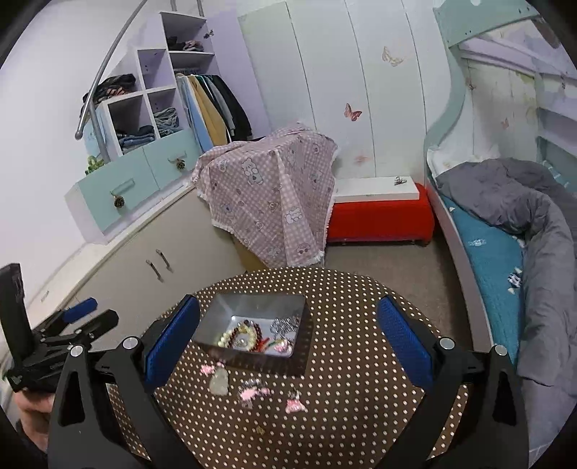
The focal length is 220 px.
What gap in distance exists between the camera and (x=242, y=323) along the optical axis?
332mm

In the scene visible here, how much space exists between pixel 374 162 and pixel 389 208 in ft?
1.331

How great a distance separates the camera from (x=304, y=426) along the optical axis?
0.613ft

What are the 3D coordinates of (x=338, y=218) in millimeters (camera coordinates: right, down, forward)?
(327, -106, 1399)

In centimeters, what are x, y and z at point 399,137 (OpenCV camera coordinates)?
(76.6, -66.4, 127.5)

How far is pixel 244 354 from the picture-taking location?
23.1 centimetres

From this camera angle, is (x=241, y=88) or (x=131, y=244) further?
(x=241, y=88)

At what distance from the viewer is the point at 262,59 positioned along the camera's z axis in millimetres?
1206

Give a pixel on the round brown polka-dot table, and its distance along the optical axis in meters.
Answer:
(361, 325), 0.289 meters

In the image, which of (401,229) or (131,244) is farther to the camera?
(401,229)

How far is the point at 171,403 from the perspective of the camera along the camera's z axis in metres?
0.227

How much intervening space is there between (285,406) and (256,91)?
166.0cm

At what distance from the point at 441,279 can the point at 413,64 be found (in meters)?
1.360

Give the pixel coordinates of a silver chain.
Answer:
[285,324]

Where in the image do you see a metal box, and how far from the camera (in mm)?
(224, 319), 330 mm

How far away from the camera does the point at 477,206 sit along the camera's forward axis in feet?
2.530

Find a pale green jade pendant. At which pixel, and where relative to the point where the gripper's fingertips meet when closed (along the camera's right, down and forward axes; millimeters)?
[219, 381], offset (-95, 168, 122)

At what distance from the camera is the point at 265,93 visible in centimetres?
136.8

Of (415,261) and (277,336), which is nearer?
(277,336)

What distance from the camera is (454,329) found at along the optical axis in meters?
0.781

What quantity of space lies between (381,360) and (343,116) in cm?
148.1
